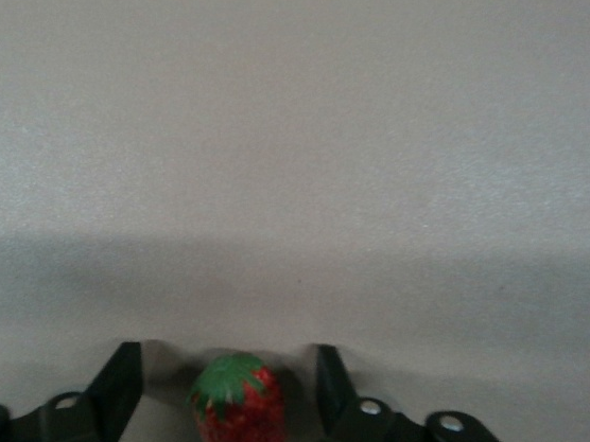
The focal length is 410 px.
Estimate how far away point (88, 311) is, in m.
0.156
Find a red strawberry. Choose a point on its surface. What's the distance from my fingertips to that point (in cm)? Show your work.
Where the fingertips would meet: at (227, 377), depth ~ 16.4 cm
Red strawberry: at (237, 398), depth ~ 12.9 cm
Ahead = object depth - fingertip depth = 12.9 - 16.4 = -3.5 cm
Right of the fingertips ~ 0.5 cm
Down from the fingertips ~ -0.7 cm
Straight-line distance = sqrt(ahead**2 + right**2 + down**2) = sqrt((-3.5)**2 + 0.5**2 + (-0.7)**2) = 3.6 cm
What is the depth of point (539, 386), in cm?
14.3
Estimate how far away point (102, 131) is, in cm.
15.9
